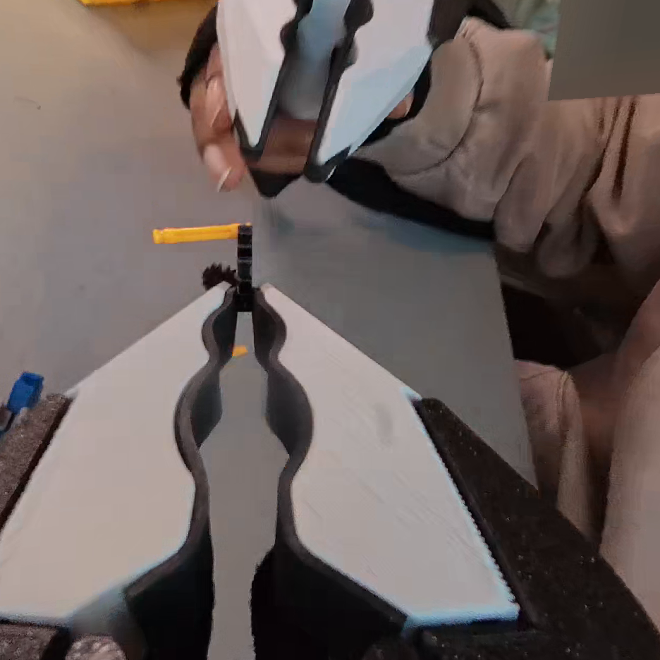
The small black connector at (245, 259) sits 14 centimetres from the camera.
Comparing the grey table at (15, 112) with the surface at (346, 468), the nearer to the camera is the surface at (346, 468).
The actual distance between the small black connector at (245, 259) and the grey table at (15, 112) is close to 21 centimetres.
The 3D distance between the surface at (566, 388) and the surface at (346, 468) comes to 32 centimetres.
